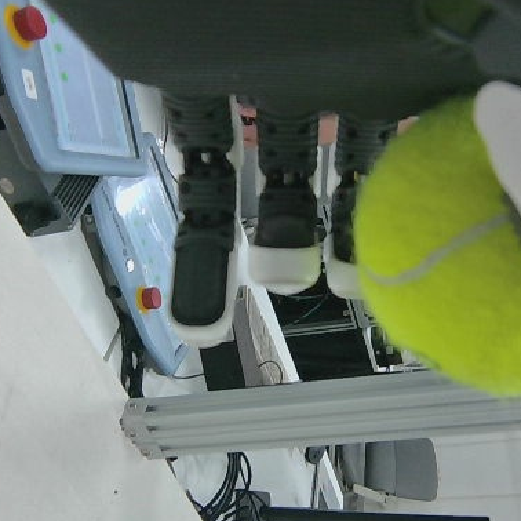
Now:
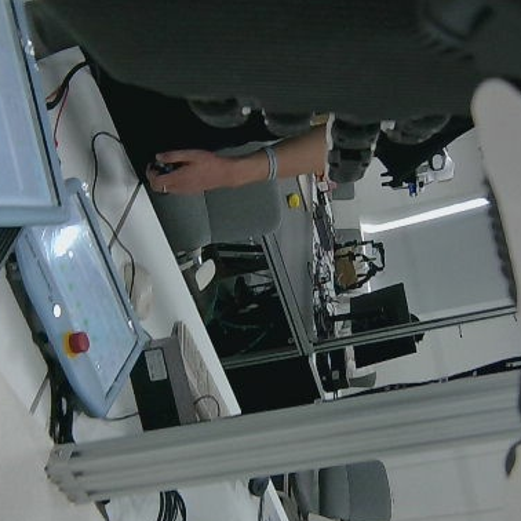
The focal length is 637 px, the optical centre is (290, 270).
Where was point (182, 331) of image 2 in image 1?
[247, 295]
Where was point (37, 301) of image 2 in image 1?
[112, 253]
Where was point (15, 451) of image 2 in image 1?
[92, 402]
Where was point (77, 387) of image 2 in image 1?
[148, 343]
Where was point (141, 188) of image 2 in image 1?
hidden
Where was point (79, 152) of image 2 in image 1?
[151, 106]
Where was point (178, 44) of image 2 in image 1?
on the gripper
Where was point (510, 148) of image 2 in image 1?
on the gripper
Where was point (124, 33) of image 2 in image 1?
on the gripper
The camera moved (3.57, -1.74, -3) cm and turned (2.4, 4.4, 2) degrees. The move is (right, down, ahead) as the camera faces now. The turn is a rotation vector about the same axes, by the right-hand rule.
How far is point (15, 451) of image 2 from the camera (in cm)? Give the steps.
Same point in image 1: (92, 402)
Lens distortion: small
Without the rotation = (92, 402) rotated by (-2.4, -4.4, -2) degrees = (40, 442)
Shift in x = 40 − 15 = 25 px
Pixels from centre = 40 − 290 = -250 px
Depth = (focal length × move right − pixels from centre × move ahead) ÷ shift = (637 × 3.57 − (-250) × (-3)) ÷ 25 = (2274.09 − 750) ÷ 25 = 1524.09 ÷ 25 = 61.0 cm
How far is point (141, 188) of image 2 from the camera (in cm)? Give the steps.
Same point in image 1: hidden, so can't triangulate
Estimated depth ≈ 123.0 cm
